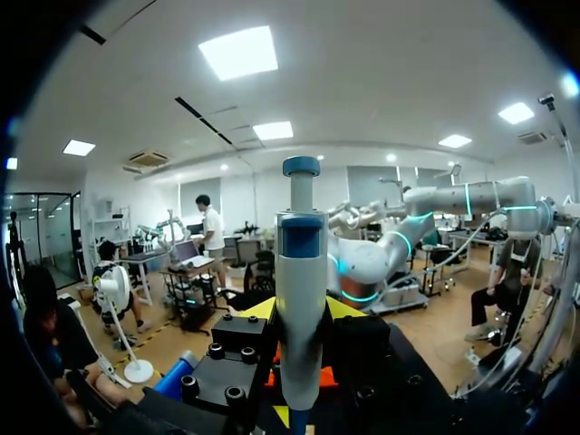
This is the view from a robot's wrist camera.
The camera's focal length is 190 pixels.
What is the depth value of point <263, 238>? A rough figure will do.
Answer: 4.3m
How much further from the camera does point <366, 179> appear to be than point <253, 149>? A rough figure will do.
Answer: 1.6m
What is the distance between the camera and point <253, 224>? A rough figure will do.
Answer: 5.2m
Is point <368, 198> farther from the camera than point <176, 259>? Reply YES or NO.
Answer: YES
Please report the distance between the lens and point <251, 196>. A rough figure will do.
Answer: 5.2m
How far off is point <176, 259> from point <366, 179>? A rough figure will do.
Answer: 5.0m
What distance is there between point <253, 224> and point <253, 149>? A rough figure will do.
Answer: 2.2m
